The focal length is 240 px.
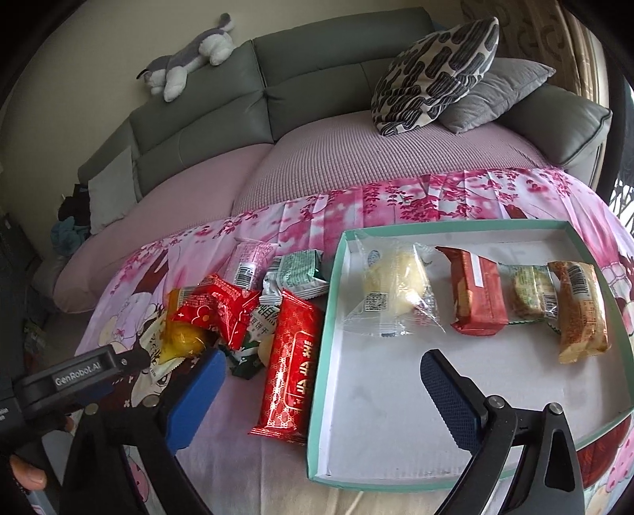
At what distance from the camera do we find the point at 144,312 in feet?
0.984

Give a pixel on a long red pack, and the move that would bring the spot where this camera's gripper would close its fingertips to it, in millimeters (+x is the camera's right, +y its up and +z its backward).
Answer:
[291,363], offset (-22, -23, -37)

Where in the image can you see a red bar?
(478, 297)

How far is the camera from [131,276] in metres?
0.392

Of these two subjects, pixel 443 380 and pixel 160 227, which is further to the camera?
pixel 160 227

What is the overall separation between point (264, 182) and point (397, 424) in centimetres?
49.1

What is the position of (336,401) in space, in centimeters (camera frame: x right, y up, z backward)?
(1.1, -9.4, -17.2)

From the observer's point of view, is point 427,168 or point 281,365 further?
point 427,168

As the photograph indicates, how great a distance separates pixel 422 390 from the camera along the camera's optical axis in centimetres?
15.8

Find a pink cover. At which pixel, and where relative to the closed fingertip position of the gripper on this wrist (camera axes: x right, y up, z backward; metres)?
[357,159], offset (0.067, 0.267, -0.292)

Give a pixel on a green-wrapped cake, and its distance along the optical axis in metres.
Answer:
[529, 295], 0.150 metres

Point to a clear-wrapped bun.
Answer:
[396,285]

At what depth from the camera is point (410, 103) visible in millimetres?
392

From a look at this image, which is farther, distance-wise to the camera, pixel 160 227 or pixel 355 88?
pixel 355 88

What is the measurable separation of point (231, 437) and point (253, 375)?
0.211 feet

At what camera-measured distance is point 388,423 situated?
150mm

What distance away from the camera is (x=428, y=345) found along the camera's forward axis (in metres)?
0.179

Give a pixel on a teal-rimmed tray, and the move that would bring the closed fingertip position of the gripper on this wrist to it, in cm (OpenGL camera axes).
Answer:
(317, 396), offset (-0.4, -4.4, -2.5)

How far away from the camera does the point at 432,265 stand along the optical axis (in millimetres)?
227

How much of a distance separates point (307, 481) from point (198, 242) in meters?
0.389

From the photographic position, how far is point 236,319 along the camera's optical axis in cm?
20.9

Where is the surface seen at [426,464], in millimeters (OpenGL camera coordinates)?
(73, -128, -121)

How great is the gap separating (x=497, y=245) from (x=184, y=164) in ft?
3.670
